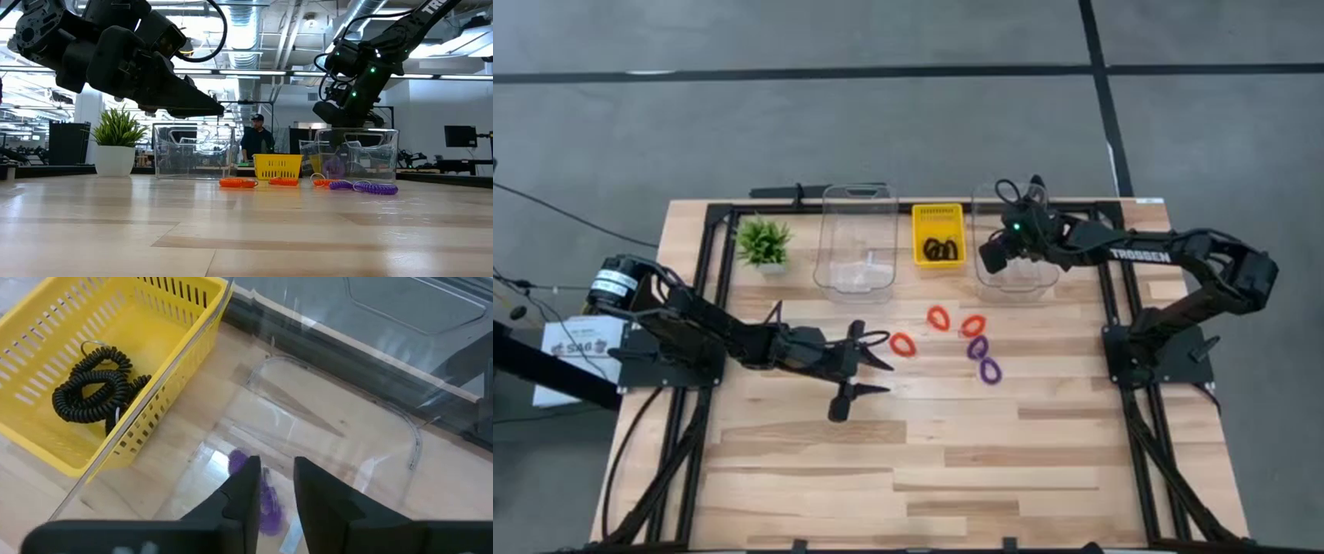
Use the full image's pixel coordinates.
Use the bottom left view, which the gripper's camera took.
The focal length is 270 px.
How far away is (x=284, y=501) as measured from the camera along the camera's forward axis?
0.593 feet

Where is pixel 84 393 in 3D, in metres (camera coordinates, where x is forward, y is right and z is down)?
(0.208, -0.126, -0.017)

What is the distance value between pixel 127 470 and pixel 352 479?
162 mm

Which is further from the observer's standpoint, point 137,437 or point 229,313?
point 229,313

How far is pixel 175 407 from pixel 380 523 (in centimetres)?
17.8

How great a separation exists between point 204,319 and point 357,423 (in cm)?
13.6

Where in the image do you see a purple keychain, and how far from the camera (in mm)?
(267, 504), 178 mm

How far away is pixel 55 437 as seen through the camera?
191mm

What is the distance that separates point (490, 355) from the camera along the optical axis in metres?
0.186

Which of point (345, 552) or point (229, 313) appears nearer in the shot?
point (345, 552)

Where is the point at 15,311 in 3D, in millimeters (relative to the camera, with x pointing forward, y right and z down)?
(173, -148, -66)

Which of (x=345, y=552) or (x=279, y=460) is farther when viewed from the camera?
(x=279, y=460)

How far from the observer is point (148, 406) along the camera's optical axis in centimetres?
17.0

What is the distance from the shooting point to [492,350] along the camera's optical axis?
18.4 centimetres

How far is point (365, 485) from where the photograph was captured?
0.186 m

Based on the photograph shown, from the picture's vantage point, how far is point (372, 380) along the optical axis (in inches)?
8.24

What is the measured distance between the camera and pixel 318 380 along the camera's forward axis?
218mm

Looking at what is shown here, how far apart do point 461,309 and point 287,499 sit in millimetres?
149
